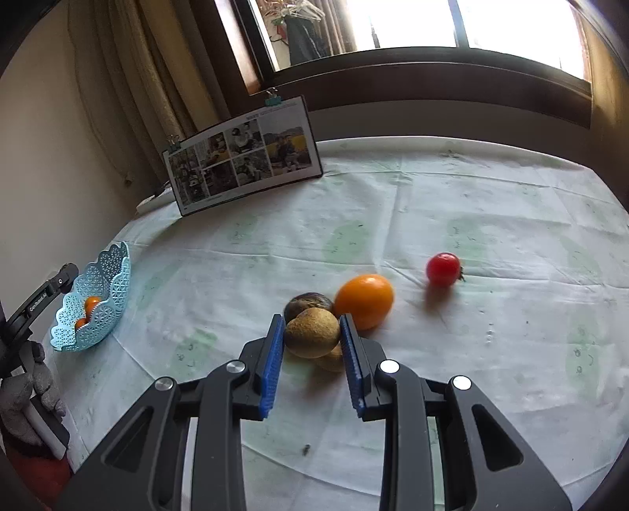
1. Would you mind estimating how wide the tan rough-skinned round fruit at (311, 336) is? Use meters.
My estimate is 0.027 m.
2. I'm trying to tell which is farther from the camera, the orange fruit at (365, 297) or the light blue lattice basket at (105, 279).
I think the light blue lattice basket.
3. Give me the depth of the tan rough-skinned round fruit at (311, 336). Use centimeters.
10.7 cm from the camera.
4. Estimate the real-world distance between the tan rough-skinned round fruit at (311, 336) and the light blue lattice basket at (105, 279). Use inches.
Best guess: 17.2 in.
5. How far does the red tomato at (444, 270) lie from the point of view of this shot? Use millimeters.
165 mm.
